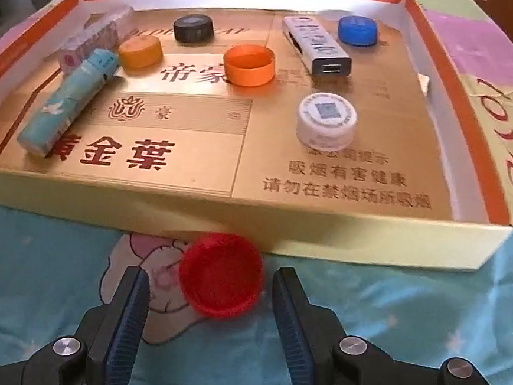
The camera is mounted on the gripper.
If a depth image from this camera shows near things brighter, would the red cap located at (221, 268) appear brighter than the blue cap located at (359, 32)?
yes
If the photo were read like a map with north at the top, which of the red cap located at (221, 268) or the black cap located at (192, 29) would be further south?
the red cap
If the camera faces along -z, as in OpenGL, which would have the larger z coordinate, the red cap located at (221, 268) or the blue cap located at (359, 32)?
the red cap
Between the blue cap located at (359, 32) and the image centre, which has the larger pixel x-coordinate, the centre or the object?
the object
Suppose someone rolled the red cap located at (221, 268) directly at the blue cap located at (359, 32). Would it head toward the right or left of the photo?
right
